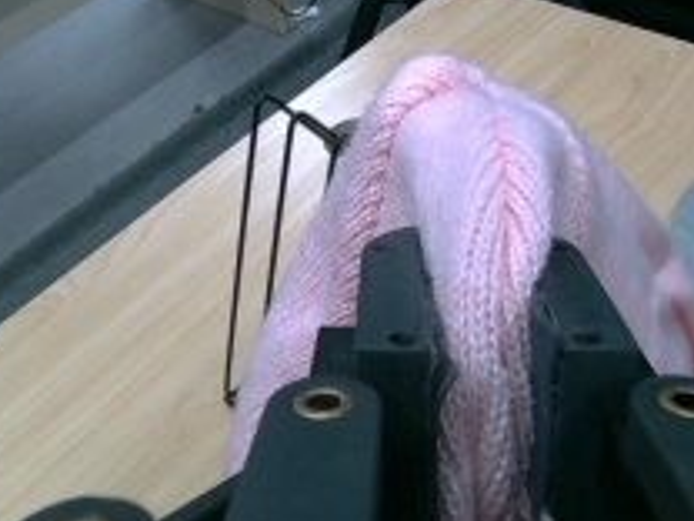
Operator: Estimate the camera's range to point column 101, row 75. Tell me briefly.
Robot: Depth: 6.1 ft.
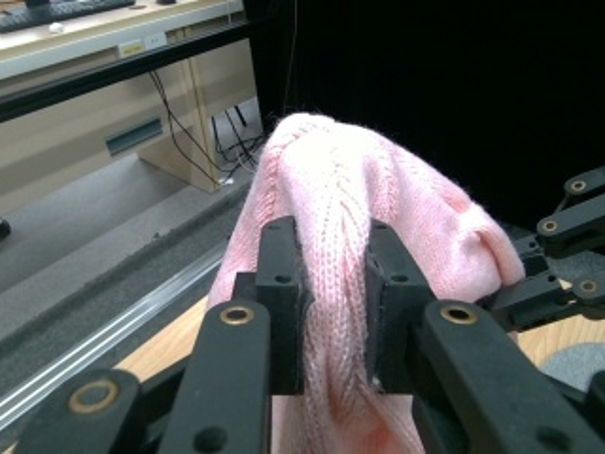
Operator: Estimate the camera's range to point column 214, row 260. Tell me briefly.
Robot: Depth: 4.7 ft.
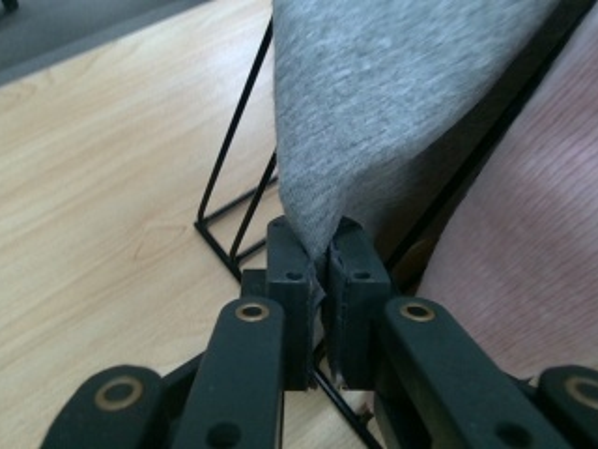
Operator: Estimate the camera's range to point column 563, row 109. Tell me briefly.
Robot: Depth: 0.3 ft.
